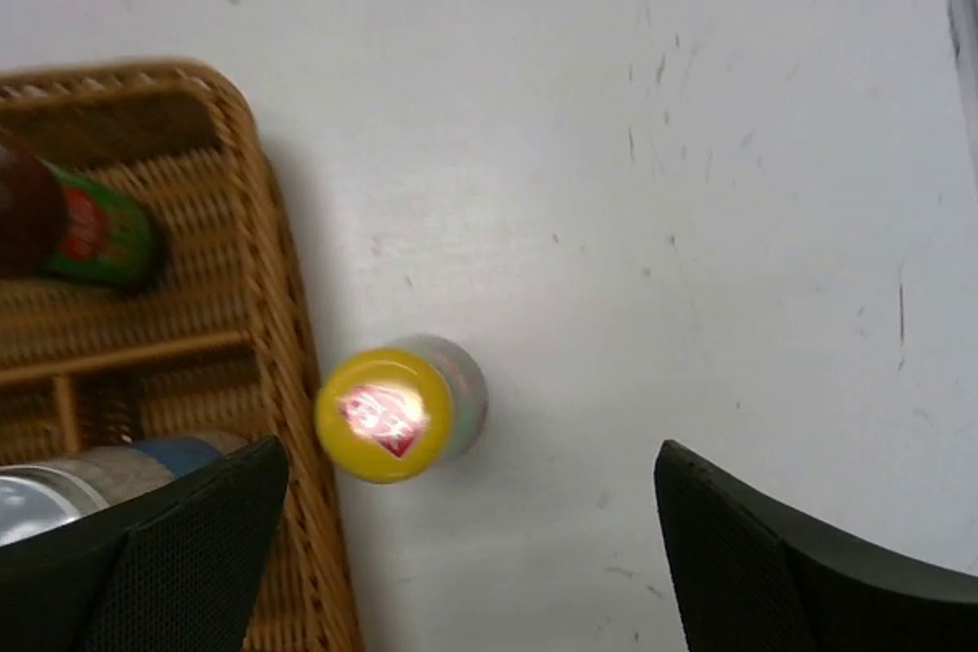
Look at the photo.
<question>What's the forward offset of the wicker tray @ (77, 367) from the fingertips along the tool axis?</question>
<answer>Around 9.7 centimeters forward.</answer>
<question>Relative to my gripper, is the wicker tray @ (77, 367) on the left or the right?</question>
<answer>It's left for the wicker tray @ (77, 367).</answer>
